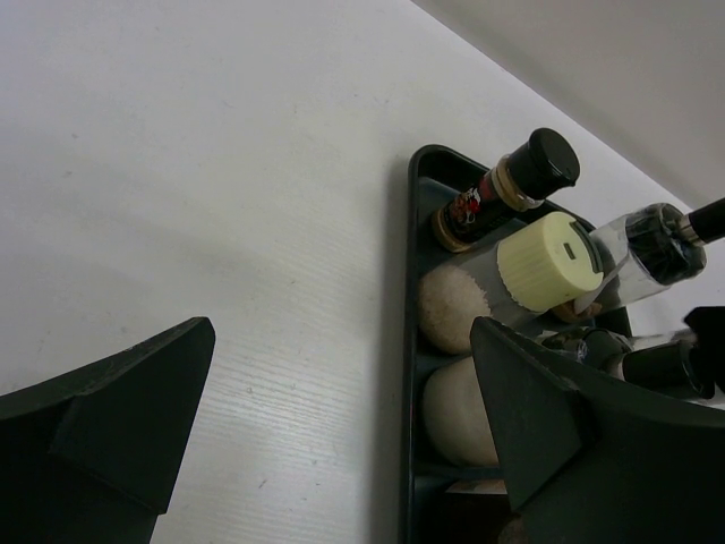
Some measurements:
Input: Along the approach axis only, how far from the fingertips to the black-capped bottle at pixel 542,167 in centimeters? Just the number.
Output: 13.6
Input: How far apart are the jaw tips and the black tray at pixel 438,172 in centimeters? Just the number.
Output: 24.7
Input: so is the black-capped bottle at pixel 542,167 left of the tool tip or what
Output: no
